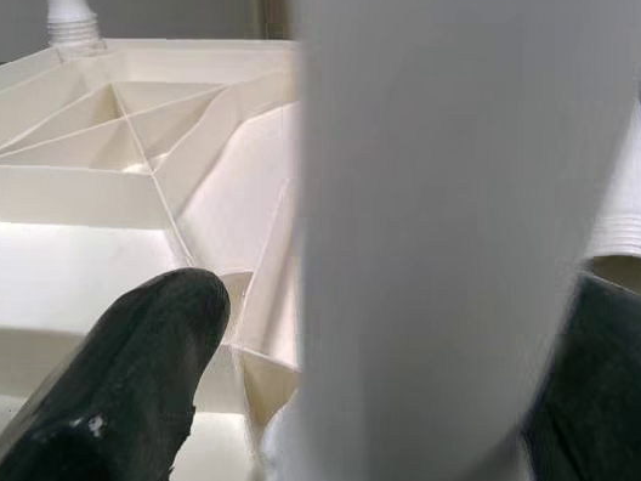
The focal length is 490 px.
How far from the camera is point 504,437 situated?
0.07m

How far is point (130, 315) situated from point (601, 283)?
0.226 feet

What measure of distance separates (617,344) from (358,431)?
1.40 inches

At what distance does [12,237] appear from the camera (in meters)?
0.20

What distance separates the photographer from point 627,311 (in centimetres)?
6.6

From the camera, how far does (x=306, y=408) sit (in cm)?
7.3

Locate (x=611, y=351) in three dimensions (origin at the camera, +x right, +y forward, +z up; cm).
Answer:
(3.8, 6.4, -1.5)

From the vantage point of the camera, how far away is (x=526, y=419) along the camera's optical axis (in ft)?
0.23

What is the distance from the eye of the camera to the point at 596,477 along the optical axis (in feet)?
0.21

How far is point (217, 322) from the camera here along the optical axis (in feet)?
0.30

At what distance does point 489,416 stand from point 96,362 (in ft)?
0.17

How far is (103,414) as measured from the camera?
58 mm

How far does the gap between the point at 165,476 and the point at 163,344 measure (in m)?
0.02

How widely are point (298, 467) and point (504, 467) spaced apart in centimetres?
3.0

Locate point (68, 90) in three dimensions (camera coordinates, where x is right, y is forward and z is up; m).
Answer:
(-0.189, 0.365, 0.113)

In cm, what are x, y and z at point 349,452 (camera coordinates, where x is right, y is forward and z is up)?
(0.4, 6.7, -2.9)

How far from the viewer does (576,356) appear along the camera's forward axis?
0.223 feet
